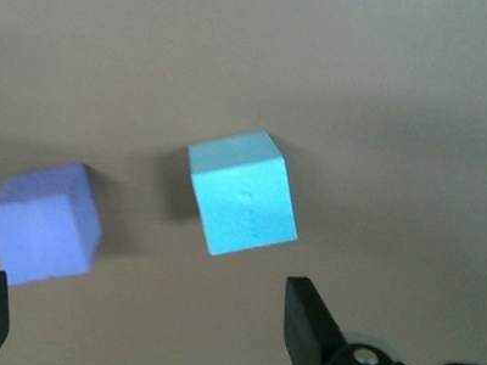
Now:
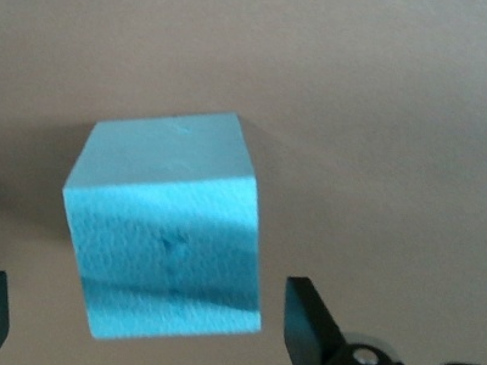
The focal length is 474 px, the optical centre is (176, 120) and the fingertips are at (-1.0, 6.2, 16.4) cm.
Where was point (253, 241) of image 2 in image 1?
[286, 190]
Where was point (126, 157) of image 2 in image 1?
[213, 158]
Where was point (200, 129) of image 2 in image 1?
[247, 140]
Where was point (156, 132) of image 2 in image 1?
[223, 145]
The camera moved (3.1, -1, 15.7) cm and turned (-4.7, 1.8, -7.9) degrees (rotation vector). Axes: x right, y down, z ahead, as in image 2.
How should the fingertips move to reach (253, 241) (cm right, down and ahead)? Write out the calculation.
In image 1: (286, 190)
Lens distortion: small
Without the rotation = (286, 190) rotated by (4.7, -1.8, 7.9) degrees = (262, 164)
Parallax in y = 164 − 241 = -77 px
Pixels from centre = 164 − 120 = 44 px
Depth = (focal length × move down − pixels from centre × move ahead) / parallax = (474 × (-1) − 44 × 15.7) / (-77) = (-474 − 690.8) / (-77) = -1164.8 / (-77) = 15.1 cm
Right of the camera = (x − centre x) × depth / focal length = (253 − 176) × 15.1 / 474 = 2.5 cm
Down from the camera = (y − centre y) × depth / focal length = (241 − 120) × 15.1 / 474 = 3.9 cm
From the fingertips = (right, down, depth) − fingertips = (2.5, 3.9, 15.1) − (-1.0, 6.2, 16.4) = (3.5, -2.3, -1.3) cm
Is that point where the fingertips would close? no
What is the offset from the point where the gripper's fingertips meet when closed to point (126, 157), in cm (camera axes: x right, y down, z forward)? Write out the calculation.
In image 1: (213, 158)
Lens distortion: small
Without the rotation = (213, 158) rotated by (4.7, -1.8, 7.9) degrees = (195, 123)
Parallax in x = 195 − 126 = 69 px
Pixels from centre = 195 − 176 = 19 px
Depth = (focal length × move right − pixels from centre × move ahead) / parallax = (474 × 3.1 − 19 × 15.7) / 69 = (1469.4 − 298.3) / 69 = 1171.1 / 69 = 17.0 cm
Right of the camera = (x − centre x) × depth / focal length = (126 − 176) × 17.0 / 474 = -1.8 cm
Down from the camera = (y − centre y) × depth / focal length = (157 − 120) × 17.0 / 474 = 1.3 cm
From the fingertips = (right, down, depth) − fingertips = (-1.8, 1.3, 17.0) − (-1.0, 6.2, 16.4) = (-0.8, -4.9, 0.6) cm
Is that point where the fingertips would close? no
